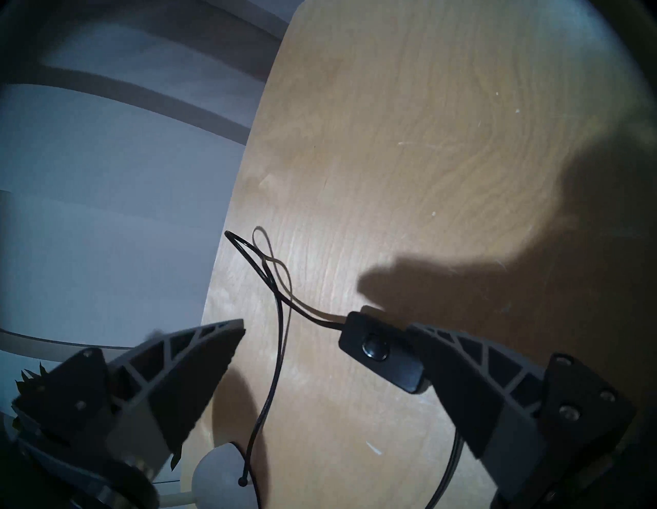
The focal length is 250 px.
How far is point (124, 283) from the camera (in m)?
1.273
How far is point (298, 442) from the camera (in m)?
0.196
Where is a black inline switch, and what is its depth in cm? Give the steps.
Position in the image: (382, 350)
Endpoints: (373, 371), (399, 329)
Span in pixels = sqrt((399 - 373)**2 + (371 - 329)**2) = 49 px
Physical span ~ 2.7 cm
Distance = focal length * physical span / span in pixels = 250 * 2.7 / 49 = 13.8 cm
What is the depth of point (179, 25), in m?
1.163
